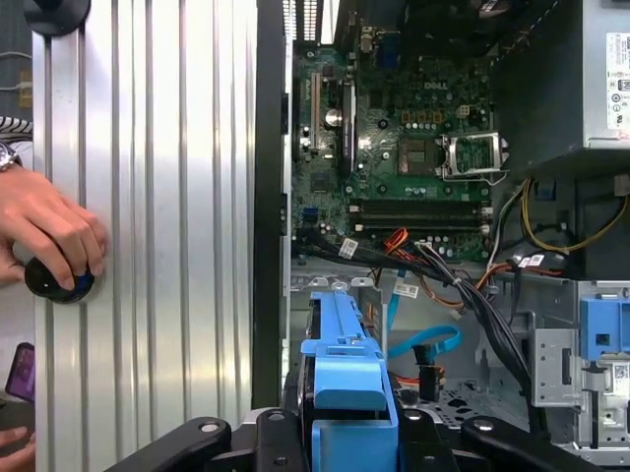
Would the point at (274, 281) be farther from the viewpoint than the blue carrier near (346, 364)? Write 1 for yes and 0 for no.
Answer:
1
Would the point at (468, 129) be farther from the viewpoint than the point at (351, 140)? Write 1 for yes and 0 for no.
Answer:
1
Would the point at (187, 415) be farther from the viewpoint than the point at (385, 412)? Write 1 for yes and 0 for no.
Answer:
1
Report the depth value at the point at (598, 189). In centimetres, please. Leave out the unit.
Answer:
42.6
What is the true 3D distance from the blue carrier near (346, 364) to the point at (351, 140), in centimetres? Leave out the unit.
Answer:
29.3
